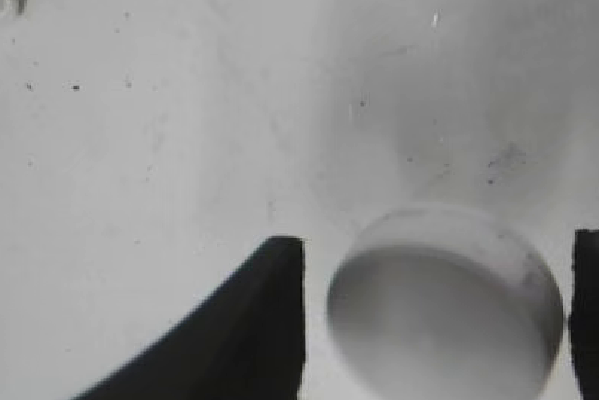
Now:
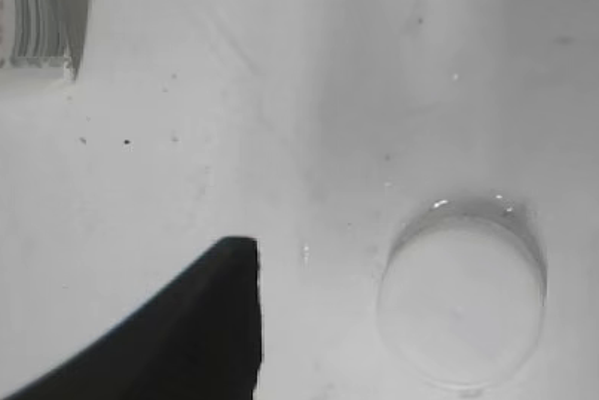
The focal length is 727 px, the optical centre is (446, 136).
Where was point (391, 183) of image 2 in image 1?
[366, 134]
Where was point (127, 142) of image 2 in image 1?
[76, 87]
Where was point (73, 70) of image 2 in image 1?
[17, 4]
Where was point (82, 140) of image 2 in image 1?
[27, 86]
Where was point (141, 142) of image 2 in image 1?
[92, 88]
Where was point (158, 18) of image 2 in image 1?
out of view
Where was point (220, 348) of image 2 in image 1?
on the gripper
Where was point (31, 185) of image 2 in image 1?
out of view
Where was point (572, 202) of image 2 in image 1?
[564, 155]
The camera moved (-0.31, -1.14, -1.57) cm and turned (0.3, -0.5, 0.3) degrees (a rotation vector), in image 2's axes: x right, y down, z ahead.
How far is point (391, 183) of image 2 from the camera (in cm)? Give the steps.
Match in image 1: (366, 134)
Lens distortion: small
Corrected for the turn = (366, 134) rotated by (-0.3, 0.5, -0.3) degrees = (372, 138)
Disparity in y = 138 − 183 = -45 px
Pixels from centre = 138 − 136 = 2 px
Depth = (focal length × move down − pixels from centre × move ahead) / disparity = (727 × (-1.14) − 2 × (-1.57)) / (-45) = (-828.78 − (-3.14)) / (-45) = -825.64 / (-45) = 18.3 cm
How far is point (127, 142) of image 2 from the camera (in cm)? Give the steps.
Match in image 1: (76, 87)
Lens distortion: small
Corrected for the turn = (76, 87) rotated by (-0.3, 0.5, -0.3) degrees = (84, 93)
Disparity in y = 93 − 142 = -49 px
Pixels from centre = 93 − 136 = -43 px
Depth = (focal length × move down − pixels from centre × move ahead) / disparity = (727 × (-1.14) − (-43) × (-1.57)) / (-49) = (-828.78 − 67.51) / (-49) = -896.29 / (-49) = 18.3 cm
